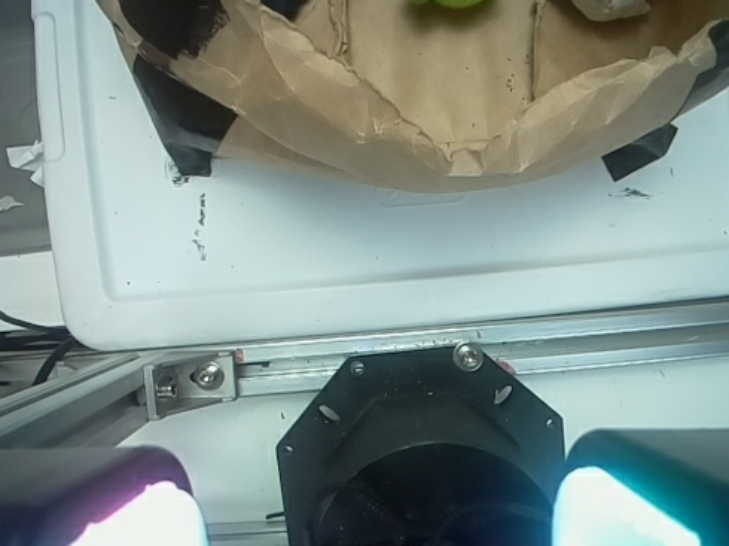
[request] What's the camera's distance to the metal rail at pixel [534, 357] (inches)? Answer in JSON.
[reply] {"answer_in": 10.2}
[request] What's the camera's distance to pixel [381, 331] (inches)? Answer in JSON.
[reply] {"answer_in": 10.3}
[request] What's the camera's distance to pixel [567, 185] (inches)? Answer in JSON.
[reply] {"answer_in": 10.3}
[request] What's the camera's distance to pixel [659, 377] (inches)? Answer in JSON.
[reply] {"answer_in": 10.2}
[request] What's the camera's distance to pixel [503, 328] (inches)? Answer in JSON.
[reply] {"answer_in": 10.2}
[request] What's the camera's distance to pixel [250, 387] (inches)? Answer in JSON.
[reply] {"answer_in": 10.3}
